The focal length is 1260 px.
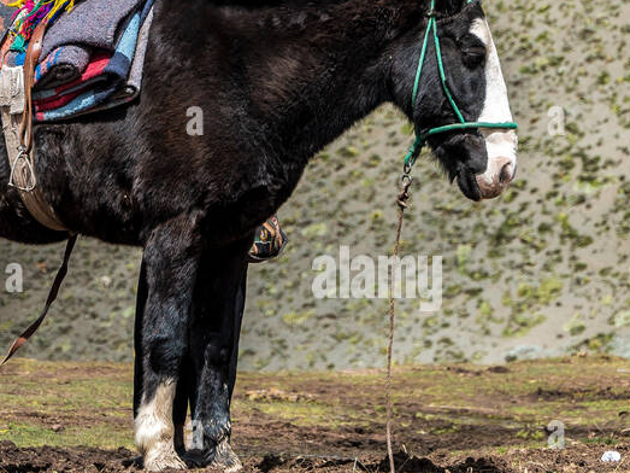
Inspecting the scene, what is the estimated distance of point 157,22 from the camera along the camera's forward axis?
7.13 m

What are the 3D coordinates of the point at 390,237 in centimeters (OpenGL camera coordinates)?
(125, -2, -2082)

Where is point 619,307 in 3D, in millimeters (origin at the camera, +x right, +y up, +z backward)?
(4587, -1056, -18788)

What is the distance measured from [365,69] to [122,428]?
5.14 meters

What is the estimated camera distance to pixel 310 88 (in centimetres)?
678

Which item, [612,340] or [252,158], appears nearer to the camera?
[252,158]

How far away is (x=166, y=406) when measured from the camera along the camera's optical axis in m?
6.55

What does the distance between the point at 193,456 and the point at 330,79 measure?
7.18 feet

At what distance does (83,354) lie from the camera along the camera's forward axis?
19255mm

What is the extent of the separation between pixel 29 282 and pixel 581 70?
10659 mm

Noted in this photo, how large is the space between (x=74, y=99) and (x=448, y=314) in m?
13.5

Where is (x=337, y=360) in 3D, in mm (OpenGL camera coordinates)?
(343, -1839, -18716)

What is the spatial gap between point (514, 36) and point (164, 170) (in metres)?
19.2

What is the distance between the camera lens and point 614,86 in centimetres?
2300

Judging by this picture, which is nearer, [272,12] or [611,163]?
[272,12]

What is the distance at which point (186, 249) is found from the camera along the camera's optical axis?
651 centimetres

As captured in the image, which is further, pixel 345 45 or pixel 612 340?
pixel 612 340

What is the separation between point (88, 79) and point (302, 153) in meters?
1.20

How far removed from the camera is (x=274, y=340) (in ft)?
63.7

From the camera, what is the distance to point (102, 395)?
1376 centimetres

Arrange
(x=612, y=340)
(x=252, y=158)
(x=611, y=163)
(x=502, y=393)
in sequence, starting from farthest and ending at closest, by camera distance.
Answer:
1. (x=611, y=163)
2. (x=612, y=340)
3. (x=502, y=393)
4. (x=252, y=158)

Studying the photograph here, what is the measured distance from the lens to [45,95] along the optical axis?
7000mm

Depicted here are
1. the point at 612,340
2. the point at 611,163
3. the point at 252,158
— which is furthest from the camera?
the point at 611,163
